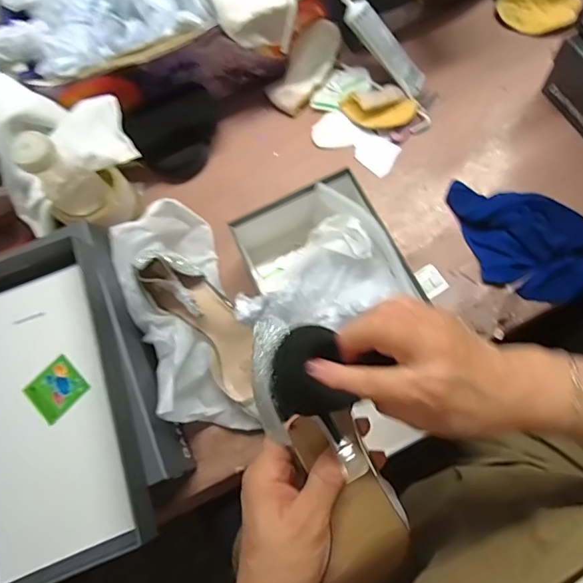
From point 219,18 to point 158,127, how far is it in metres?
0.169

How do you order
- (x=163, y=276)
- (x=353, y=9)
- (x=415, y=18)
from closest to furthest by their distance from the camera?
(x=163, y=276) → (x=353, y=9) → (x=415, y=18)

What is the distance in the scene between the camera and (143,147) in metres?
0.636

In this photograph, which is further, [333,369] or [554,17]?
[554,17]

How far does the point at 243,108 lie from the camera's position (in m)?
0.664

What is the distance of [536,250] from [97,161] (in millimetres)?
541

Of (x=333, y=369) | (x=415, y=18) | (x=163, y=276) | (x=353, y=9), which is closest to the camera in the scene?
(x=333, y=369)

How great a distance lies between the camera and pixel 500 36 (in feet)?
2.136

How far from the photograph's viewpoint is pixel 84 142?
1.876 feet

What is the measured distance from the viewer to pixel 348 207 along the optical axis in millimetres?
524

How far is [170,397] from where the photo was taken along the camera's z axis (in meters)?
0.478

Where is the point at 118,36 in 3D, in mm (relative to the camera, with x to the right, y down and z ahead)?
(-221, -330, 597)

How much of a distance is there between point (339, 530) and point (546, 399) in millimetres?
162

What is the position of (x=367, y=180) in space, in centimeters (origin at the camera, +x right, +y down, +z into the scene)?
(10.5, -15.4, 62.1)

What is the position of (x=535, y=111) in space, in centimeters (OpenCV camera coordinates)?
(34.3, -25.4, 61.0)

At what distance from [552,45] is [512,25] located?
0.068m

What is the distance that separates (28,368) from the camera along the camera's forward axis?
0.510 metres

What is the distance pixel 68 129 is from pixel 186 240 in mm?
187

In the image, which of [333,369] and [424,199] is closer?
[333,369]

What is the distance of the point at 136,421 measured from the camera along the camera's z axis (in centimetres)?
48.6

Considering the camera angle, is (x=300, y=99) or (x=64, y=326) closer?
(x=64, y=326)

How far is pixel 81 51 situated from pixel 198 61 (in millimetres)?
133

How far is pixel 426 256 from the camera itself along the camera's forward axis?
0.580 meters
